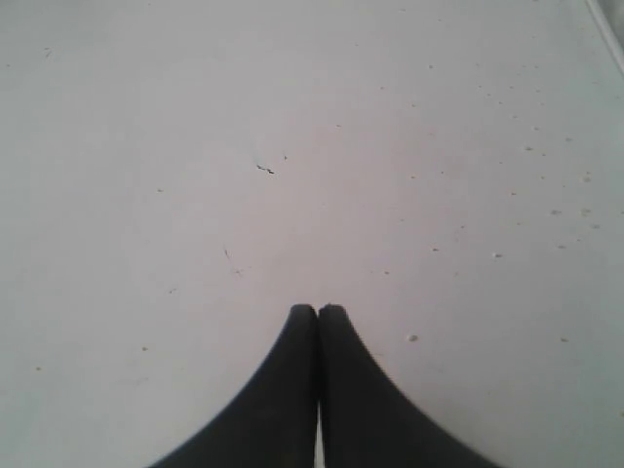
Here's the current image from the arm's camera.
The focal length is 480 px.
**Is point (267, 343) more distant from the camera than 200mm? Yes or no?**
Yes

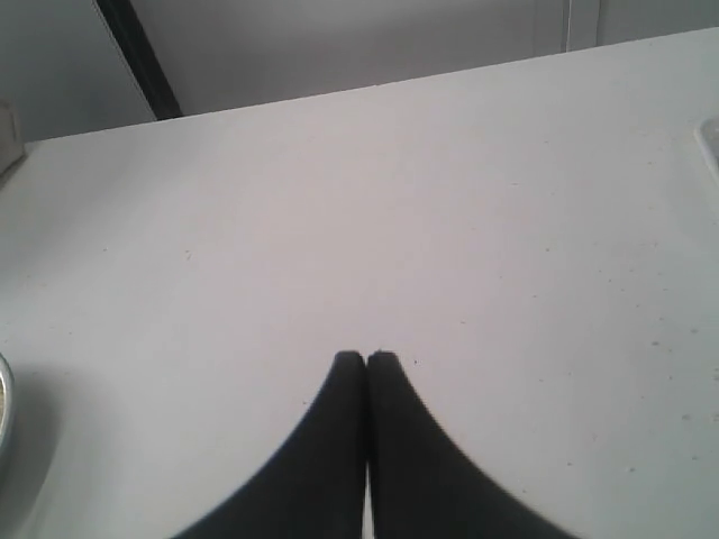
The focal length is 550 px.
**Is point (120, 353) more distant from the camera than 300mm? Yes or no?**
Yes

